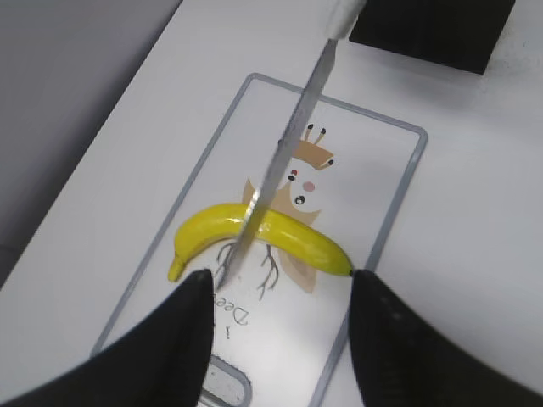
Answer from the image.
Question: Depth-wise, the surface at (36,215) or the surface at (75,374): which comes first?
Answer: The surface at (75,374).

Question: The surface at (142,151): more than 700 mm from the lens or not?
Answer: No.

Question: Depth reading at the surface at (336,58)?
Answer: Approx. 472 mm.

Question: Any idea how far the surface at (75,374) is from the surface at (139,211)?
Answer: Approx. 420 mm.

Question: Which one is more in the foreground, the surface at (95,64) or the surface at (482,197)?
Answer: The surface at (482,197).

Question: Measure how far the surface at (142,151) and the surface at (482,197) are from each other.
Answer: Approx. 369 mm.

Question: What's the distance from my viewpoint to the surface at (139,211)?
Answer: Approx. 472 mm.

